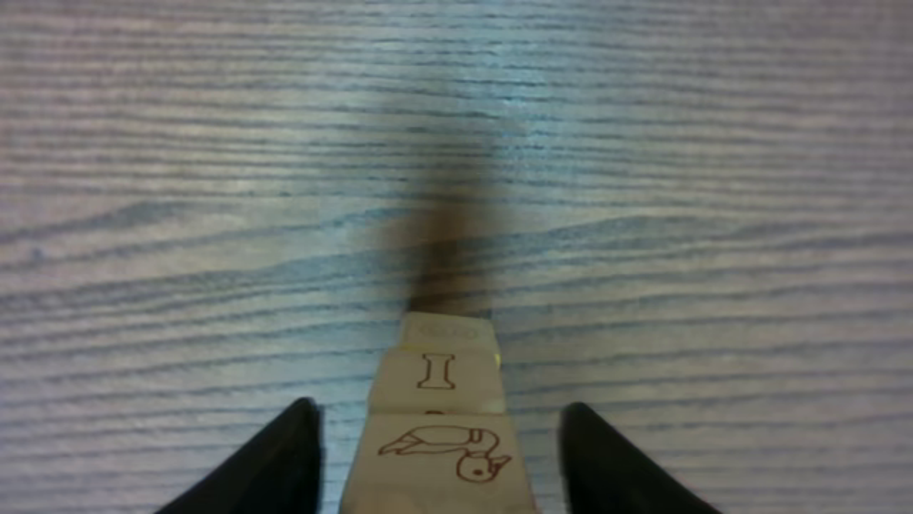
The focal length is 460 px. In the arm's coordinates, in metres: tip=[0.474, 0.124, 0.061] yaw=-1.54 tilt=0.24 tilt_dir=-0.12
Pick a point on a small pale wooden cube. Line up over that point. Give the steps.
Small pale wooden cube: at (425, 383)
Spot straight below the gripper: (451, 425)
Error right in the image ~ -0.006 m
Error up in the image ~ 0.003 m
Image right, in the arm's axes = (cos(yaw), sin(yaw)) = (cos(-1.54), sin(-1.54)) = (0.031, -1.000)
Image up, in the arm's axes = (-sin(yaw), cos(yaw)) = (1.000, 0.031)
Move = error right * image right + error up * image up = -0.006 * (0.031, -1.000) + 0.003 * (1.000, 0.031) = (0.003, 0.006) m
Goal = tip + move = (0.474, 0.124) + (0.003, 0.006) = (0.477, 0.130) m
Distance to move = sqrt(0.003**2 + 0.006**2) = 0.007 m
Lined up before the move (within 0.02 m)? 0.007 < 0.02, so yes
